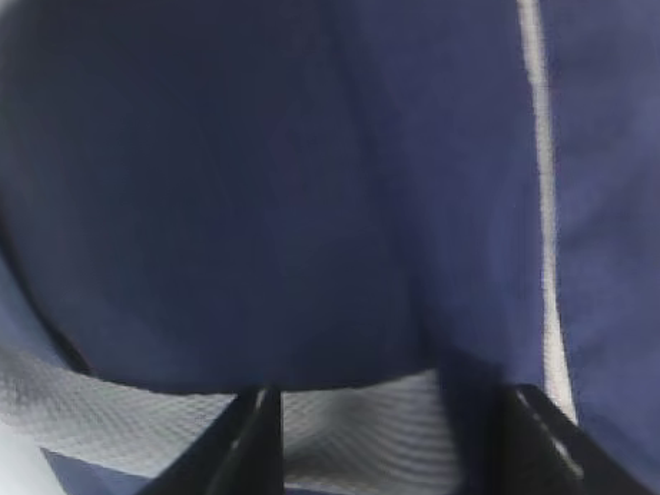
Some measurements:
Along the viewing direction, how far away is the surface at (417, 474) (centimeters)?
I'd say 12.2 centimeters.

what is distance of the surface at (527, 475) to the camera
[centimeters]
Its depth is about 9.9 centimeters.

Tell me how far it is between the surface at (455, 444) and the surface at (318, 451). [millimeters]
roughly 26 millimeters

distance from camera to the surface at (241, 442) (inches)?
Roughly 3.8 inches.

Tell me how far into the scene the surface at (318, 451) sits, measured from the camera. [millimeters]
129 millimeters or so.

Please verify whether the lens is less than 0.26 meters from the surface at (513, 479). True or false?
true

